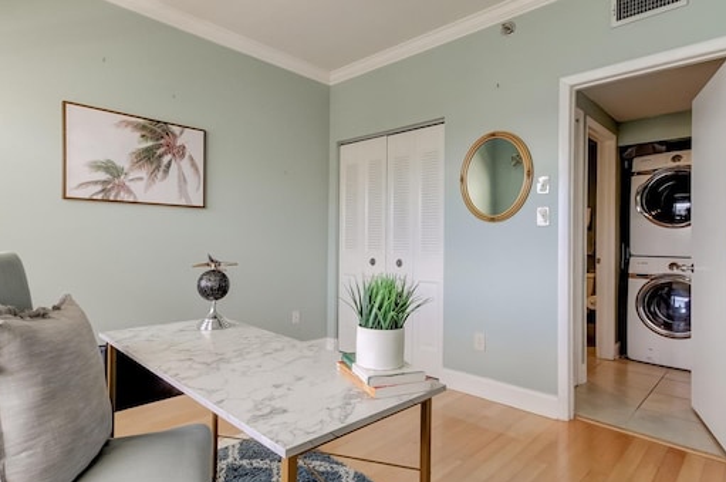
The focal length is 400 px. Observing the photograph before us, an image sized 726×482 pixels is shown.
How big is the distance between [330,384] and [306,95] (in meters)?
3.08

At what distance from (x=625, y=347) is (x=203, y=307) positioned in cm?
379

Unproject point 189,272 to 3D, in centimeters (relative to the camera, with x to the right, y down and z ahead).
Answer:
(-125, 22, 286)

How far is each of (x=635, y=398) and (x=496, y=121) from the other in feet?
7.04

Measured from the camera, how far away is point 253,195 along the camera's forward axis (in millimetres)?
3272

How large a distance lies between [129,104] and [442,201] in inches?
89.0

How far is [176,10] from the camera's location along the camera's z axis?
2731 millimetres

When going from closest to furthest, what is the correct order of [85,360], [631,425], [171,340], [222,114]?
[85,360], [171,340], [631,425], [222,114]

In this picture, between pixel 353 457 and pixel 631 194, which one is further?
pixel 631 194

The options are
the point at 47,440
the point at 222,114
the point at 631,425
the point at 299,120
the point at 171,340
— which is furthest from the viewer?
the point at 299,120

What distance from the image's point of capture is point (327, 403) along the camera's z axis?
3.31 feet

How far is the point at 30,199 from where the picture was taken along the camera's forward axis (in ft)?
7.27

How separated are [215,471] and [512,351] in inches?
74.8

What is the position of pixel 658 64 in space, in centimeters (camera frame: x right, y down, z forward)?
(155, -93, 215)

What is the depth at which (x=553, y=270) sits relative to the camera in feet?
8.23

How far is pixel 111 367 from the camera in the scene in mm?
1575

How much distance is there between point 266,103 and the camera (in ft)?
11.0

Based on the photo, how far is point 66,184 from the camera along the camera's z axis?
2326 mm

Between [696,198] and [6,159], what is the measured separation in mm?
3981

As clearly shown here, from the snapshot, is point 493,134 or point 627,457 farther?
point 493,134

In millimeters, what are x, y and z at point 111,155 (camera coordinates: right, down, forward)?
(-1599, -542, 2503)

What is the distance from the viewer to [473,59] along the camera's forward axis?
2873 millimetres
